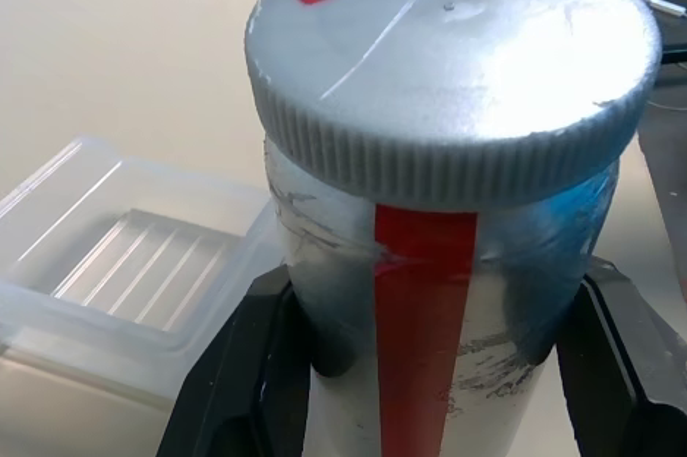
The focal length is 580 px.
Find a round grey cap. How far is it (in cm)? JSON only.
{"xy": [460, 69], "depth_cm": 6.7}
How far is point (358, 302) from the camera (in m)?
0.085
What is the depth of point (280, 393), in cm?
9.2
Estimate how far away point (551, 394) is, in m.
0.231
